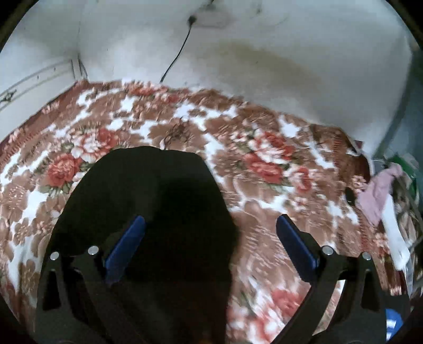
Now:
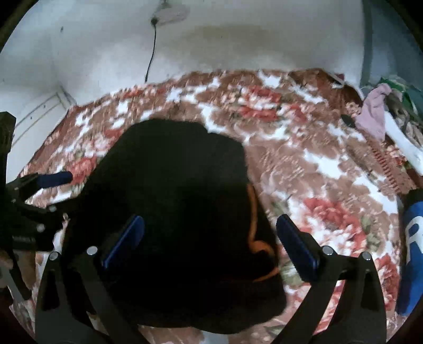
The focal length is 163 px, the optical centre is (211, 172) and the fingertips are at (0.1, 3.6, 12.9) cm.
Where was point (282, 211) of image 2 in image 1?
[248, 302]
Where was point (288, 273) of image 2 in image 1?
out of view
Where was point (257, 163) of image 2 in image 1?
[243, 240]
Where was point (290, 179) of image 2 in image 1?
[269, 266]
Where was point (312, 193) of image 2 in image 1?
[284, 284]
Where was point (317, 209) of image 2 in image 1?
[283, 302]
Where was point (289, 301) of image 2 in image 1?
out of view
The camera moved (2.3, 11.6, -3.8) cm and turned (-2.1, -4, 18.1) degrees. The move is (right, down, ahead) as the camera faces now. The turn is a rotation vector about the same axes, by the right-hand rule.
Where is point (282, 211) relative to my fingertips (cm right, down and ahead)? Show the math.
In image 1: (248, 302)
Lens distortion: too large to triangulate
Estimated depth ≈ 25.5 cm
Right of the camera ≈ 12.2 cm
Down from the camera ≈ 6.5 cm
Offset = (right, down, depth) - fingertips = (12.2, 6.5, 25.5) - (0.1, 3.6, 12.9) = (12.1, 2.9, 12.6) cm
Would the fingertips close on that exact spot? no
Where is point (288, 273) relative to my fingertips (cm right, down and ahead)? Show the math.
In image 1: out of view, so can't triangulate
Estimated depth ≈ 17.7 cm
Right of the camera ≈ 10.7 cm
Down from the camera ≈ 14.1 cm
Offset = (right, down, depth) - fingertips = (10.7, 14.1, 17.7) - (0.1, 3.6, 12.9) = (10.6, 10.5, 4.8) cm
Would the fingertips close on that exact spot? no
